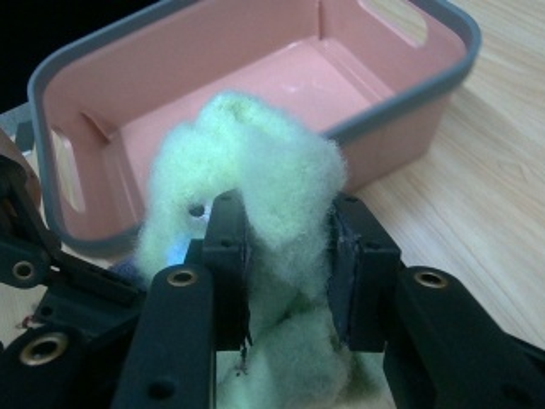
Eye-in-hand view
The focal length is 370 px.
<question>Distance of the glove at (246,144) from the lens in m? Number only.</question>
<answer>0.088</answer>
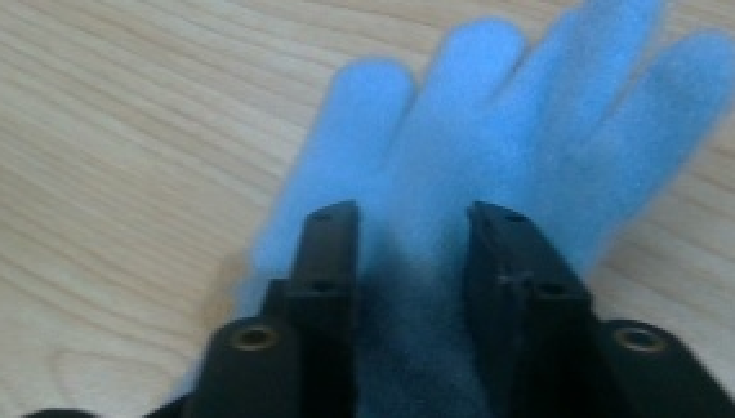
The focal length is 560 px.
<question>Distance of the blue glove at (506,125) from the lens in m? Number only.</question>
<answer>0.107</answer>
